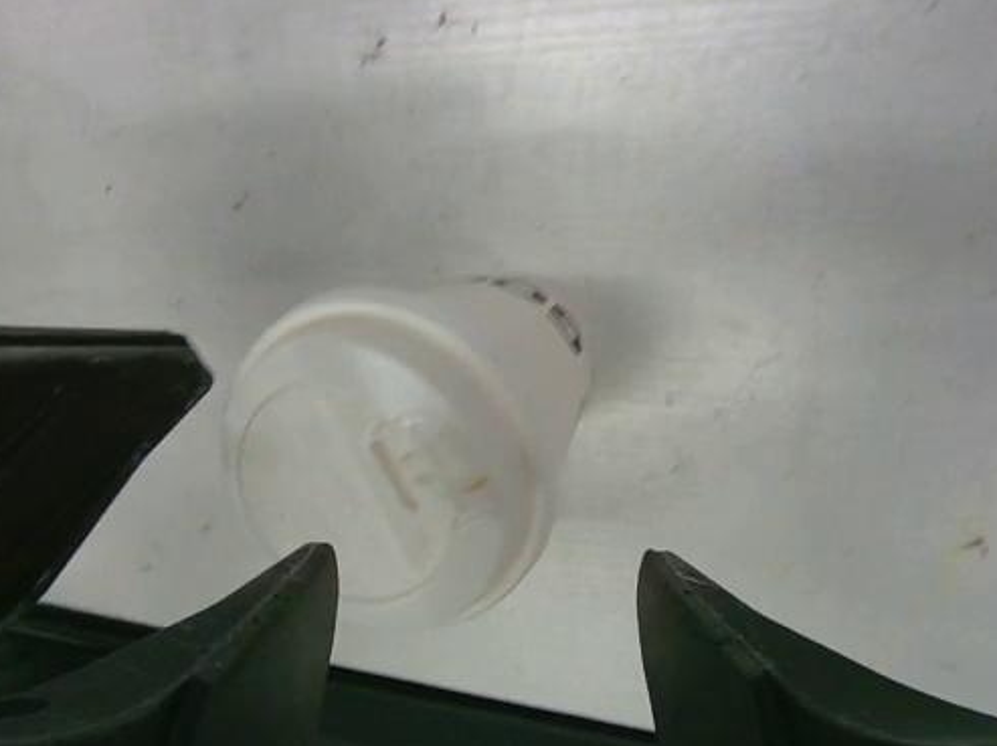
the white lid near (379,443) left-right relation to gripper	left
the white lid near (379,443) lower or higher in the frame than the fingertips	higher
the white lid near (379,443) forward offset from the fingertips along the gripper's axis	4 centimetres
